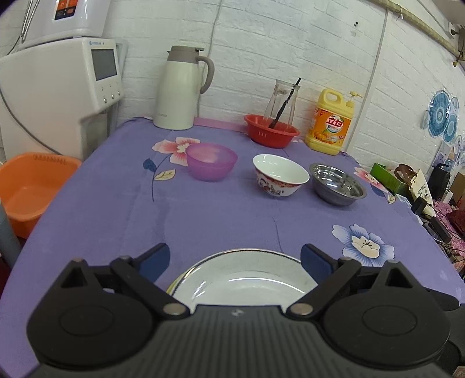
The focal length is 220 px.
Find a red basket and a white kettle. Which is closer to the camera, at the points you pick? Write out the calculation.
Red basket: pixel (275, 138), depth ≈ 60.6 cm
White kettle: pixel (180, 88), depth ≈ 53.1 cm
Comparison: 53.1 < 60.6
Answer: white kettle
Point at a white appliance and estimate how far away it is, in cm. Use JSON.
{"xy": [76, 74], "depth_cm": 35.8}
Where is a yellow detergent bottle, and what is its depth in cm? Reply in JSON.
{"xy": [333, 116], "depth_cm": 66.3}
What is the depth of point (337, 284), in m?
0.07
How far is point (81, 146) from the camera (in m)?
0.47
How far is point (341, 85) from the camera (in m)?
0.71
